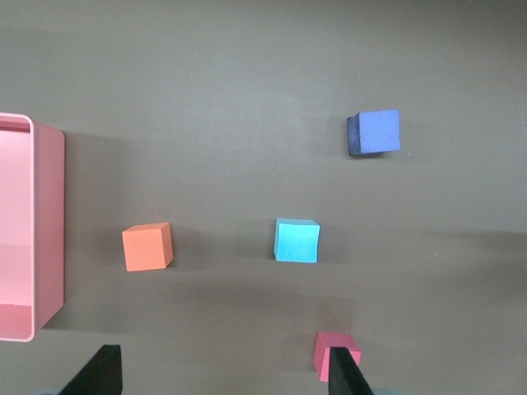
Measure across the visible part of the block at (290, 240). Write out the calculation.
Actual span ≈ 6.3 cm
Opposite edges: (275, 239), (317, 242)
Span in the image = √((317 - 275)² + (242 - 239)²) = 42 px
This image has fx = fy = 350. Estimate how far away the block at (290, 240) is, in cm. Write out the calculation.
Distance = focal length · actual span / span in the image = 350 · 6.3 / 42 = 52.5 cm
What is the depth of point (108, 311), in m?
0.608
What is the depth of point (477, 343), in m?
0.623
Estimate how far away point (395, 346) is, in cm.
62.2
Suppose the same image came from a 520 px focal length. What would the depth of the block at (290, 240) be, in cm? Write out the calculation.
Distance = focal length · actual span / span in the image = 520 · 6.3 / 42 = 78.0 cm
